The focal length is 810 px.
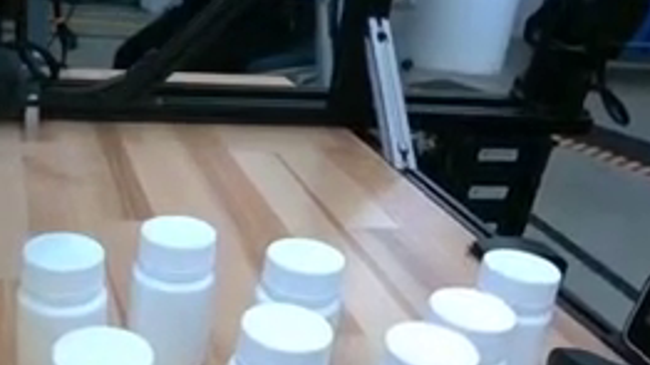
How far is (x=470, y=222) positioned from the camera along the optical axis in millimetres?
635

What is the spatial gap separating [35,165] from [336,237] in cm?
24.0

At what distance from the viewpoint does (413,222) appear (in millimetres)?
620

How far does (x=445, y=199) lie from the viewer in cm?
66.8

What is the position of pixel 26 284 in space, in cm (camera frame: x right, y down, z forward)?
(-12.8, 4.3, 32.8)

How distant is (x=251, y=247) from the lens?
532 millimetres

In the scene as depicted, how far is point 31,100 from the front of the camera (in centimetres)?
69.0

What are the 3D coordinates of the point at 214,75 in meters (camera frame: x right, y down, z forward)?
(-0.114, -0.108, 0.821)

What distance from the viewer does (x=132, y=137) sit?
0.699 m

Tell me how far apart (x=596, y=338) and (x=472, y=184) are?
1.248 ft

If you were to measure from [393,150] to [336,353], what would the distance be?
0.339 m

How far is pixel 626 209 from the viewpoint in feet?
9.941

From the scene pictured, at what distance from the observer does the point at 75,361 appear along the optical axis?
10.14 inches

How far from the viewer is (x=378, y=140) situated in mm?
784

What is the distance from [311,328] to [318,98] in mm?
532

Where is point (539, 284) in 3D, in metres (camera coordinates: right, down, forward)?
(0.097, 0.048, 0.387)

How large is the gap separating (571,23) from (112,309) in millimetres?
580

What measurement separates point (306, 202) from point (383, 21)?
0.243 meters
